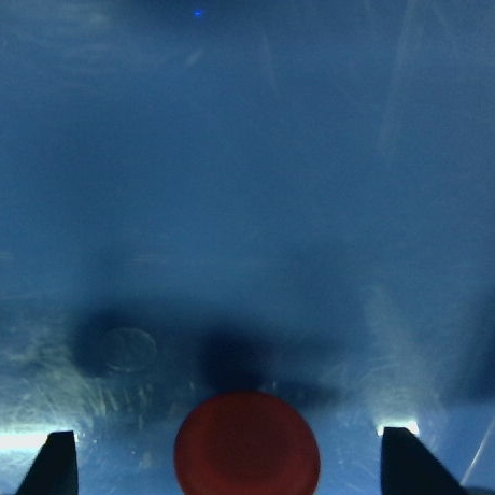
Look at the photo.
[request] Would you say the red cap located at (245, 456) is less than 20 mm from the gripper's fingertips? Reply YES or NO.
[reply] NO.
